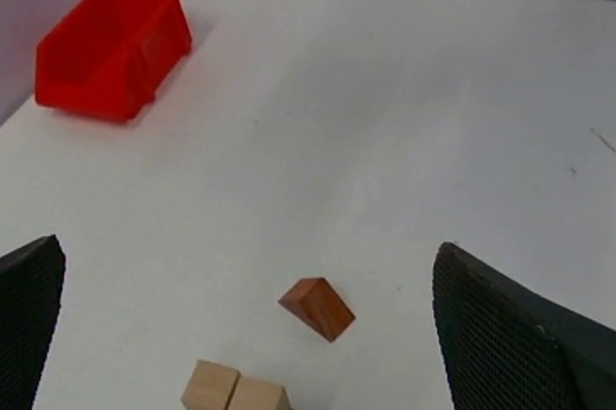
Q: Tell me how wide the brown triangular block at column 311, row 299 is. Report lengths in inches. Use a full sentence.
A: The brown triangular block at column 311, row 299 is roughly 1.3 in across.
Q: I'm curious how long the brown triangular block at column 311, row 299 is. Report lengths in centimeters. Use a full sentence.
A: The true length of the brown triangular block at column 311, row 299, not its pixel size, is 5.3 cm.
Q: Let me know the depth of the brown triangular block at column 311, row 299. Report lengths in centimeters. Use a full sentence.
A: The estimated depth of the brown triangular block at column 311, row 299 from the camera is 50.6 cm.
